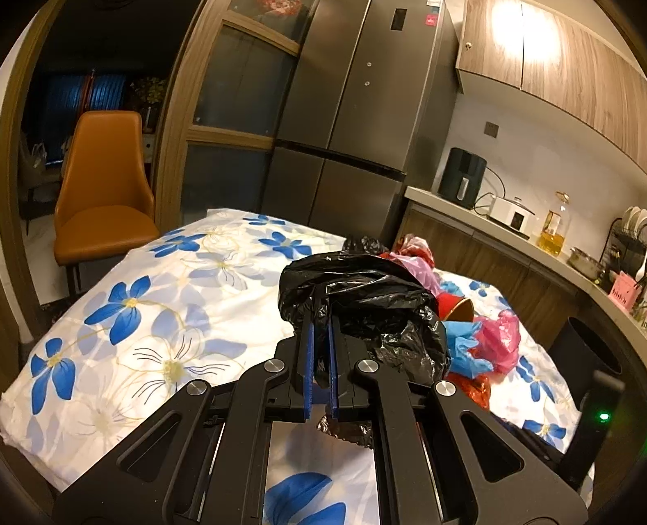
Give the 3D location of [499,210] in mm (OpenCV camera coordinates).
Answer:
(880, -254, 1006)

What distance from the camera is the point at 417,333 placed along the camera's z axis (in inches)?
4.91

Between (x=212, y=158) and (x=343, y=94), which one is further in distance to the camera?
(x=212, y=158)

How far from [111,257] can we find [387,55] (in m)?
1.330

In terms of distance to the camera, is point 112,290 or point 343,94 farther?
point 343,94

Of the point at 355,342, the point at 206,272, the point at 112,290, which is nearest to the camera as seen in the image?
the point at 355,342

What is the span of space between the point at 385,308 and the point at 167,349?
181mm

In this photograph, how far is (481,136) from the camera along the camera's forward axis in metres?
1.169

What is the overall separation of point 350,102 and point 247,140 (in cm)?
54.3

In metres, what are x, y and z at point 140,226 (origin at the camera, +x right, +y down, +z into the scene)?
(-0.700, -0.133, 0.763)

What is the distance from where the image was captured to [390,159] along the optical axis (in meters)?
0.894

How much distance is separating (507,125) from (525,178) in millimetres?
346

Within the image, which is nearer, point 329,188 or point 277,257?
point 277,257

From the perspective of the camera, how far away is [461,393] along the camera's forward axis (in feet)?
0.205

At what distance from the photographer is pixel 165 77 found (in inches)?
57.77

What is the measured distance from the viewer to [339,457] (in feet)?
0.453

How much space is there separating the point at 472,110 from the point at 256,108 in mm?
1299

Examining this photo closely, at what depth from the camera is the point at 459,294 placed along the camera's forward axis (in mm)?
378

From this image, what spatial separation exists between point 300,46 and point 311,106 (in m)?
0.457

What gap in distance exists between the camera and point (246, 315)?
25.2 centimetres

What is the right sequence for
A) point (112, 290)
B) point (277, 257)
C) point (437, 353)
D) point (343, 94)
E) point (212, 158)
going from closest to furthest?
point (437, 353) < point (112, 290) < point (277, 257) < point (343, 94) < point (212, 158)

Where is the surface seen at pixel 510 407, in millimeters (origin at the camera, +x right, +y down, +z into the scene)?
(242, 189, 213)

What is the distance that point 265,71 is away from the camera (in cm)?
99.7
